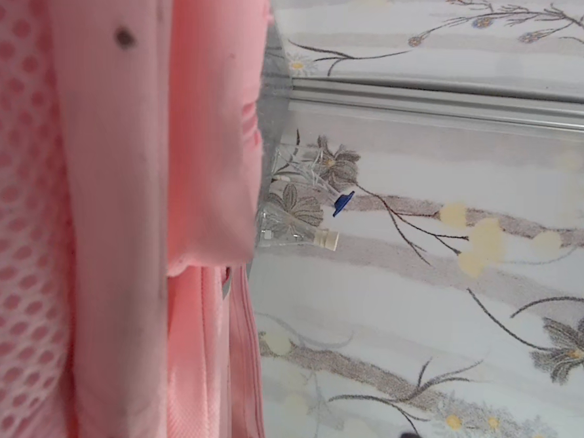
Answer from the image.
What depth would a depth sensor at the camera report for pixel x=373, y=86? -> 0.79 metres
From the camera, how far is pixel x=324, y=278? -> 0.78 metres
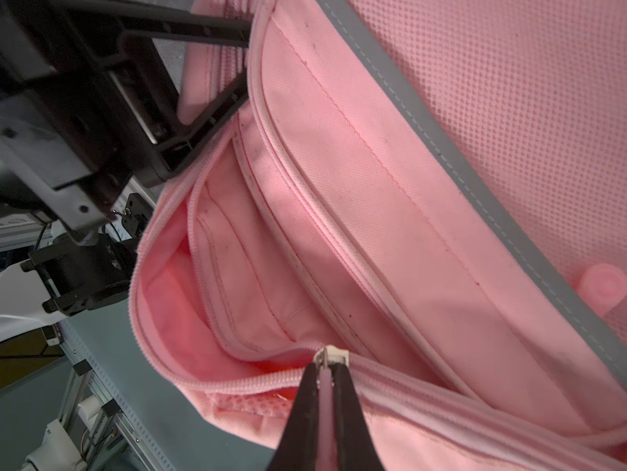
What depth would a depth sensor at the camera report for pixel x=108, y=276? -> 0.34 metres
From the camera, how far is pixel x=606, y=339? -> 0.10 metres
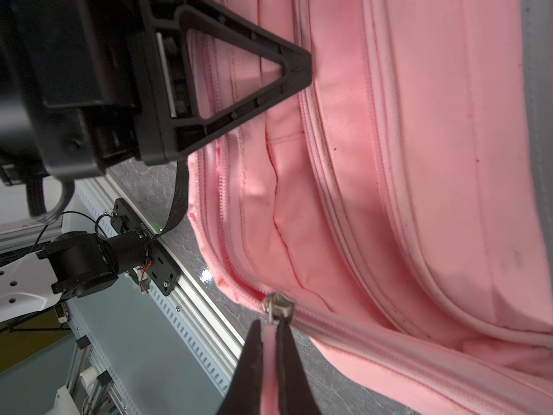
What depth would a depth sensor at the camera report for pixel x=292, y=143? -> 0.14 metres
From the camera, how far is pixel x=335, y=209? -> 0.15 metres
